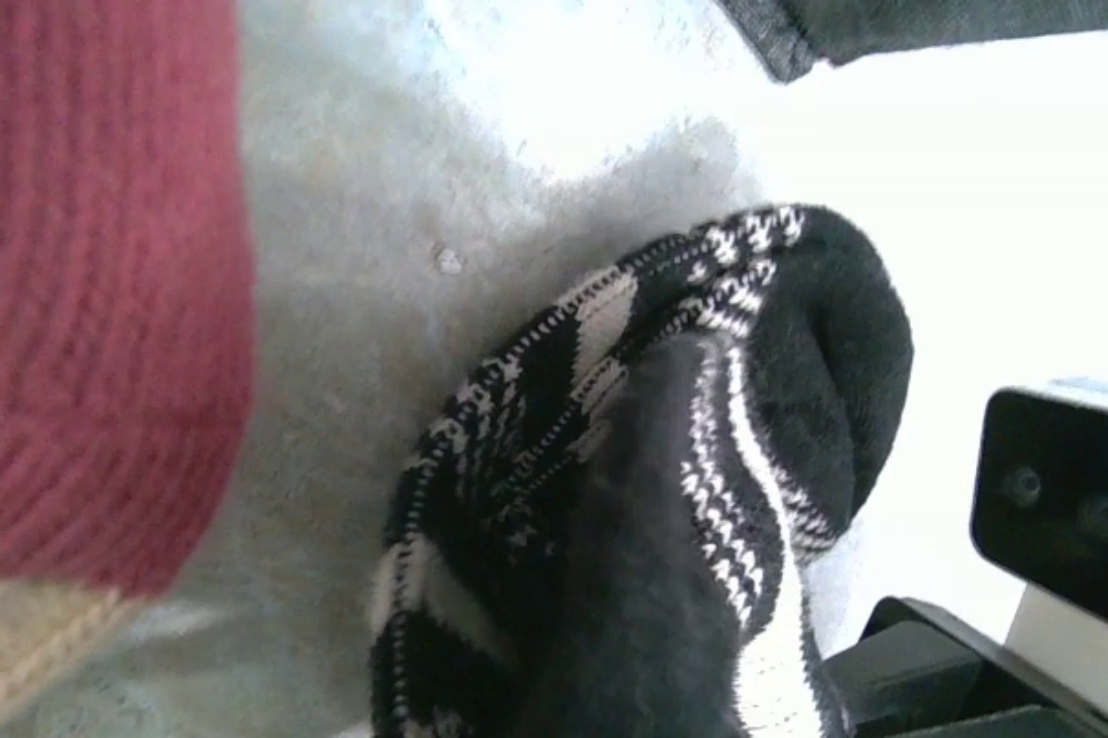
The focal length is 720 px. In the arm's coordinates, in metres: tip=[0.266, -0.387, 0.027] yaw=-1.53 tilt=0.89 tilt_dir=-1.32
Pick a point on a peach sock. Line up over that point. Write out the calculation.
Peach sock: pixel (110, 304)
Going straight down, the gripper lands at: (491, 627)
Offset right in the image ~ -0.049 m
Offset up in the image ~ 0.056 m
Image right, in the arm's axes = (cos(yaw), sin(yaw)) = (cos(-1.53), sin(-1.53)) = (0.041, -0.999)
Image up, in the arm's axes = (-sin(yaw), cos(yaw)) = (0.999, 0.041)
Move = offset right * image right + offset up * image up = -0.049 * (0.041, -0.999) + 0.056 * (0.999, 0.041) = (0.054, 0.051) m
Target = tip + move = (0.266, -0.387) + (0.054, 0.051) = (0.320, -0.336) m
Length of the move = sqrt(0.054**2 + 0.051**2) = 0.074 m
Lined up before moving (within 0.02 m)? 0.074 >= 0.02, so no
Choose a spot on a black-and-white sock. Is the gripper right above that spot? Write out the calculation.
Black-and-white sock: pixel (832, 358)
Going straight down, the gripper lands at: (491, 627)
Offset right in the image ~ 0.055 m
Offset up in the image ~ 0.036 m
Image right, in the arm's axes = (cos(yaw), sin(yaw)) = (cos(-1.53), sin(-1.53)) = (0.041, -0.999)
Image up, in the arm's axes = (-sin(yaw), cos(yaw)) = (0.999, 0.041)
Move = offset right * image right + offset up * image up = 0.055 * (0.041, -0.999) + 0.036 * (0.999, 0.041) = (0.038, -0.053) m
Target = tip + move = (0.266, -0.387) + (0.038, -0.053) = (0.304, -0.440) m
Length of the move = sqrt(0.038**2 + (-0.053)**2) = 0.065 m
Lined up (within 0.02 m)? 0.065 >= 0.02, so no
